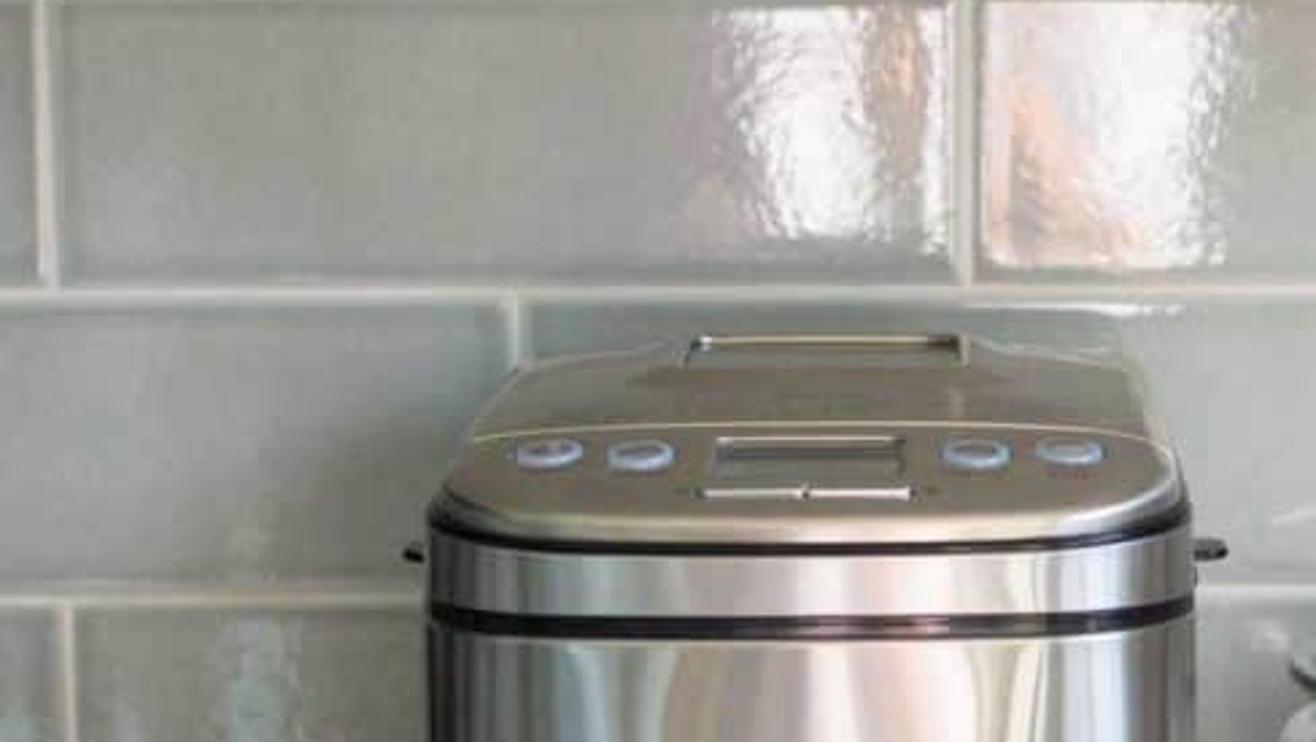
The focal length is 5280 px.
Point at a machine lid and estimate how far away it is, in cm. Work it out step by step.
Pixel: (815, 449)
Opposite edges: (451, 465), (1163, 443)
Size in the image = sqrt((1163 - 451)^2 + (465 - 443)^2) = 712 px
Actual size: about 20.4 cm
Distance from the camera = focal length * actual size / size in the image = 5280 * 20.4 / 712 = 151.3 cm
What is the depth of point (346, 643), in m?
1.776
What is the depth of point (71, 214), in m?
1.762
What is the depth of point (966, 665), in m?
1.464
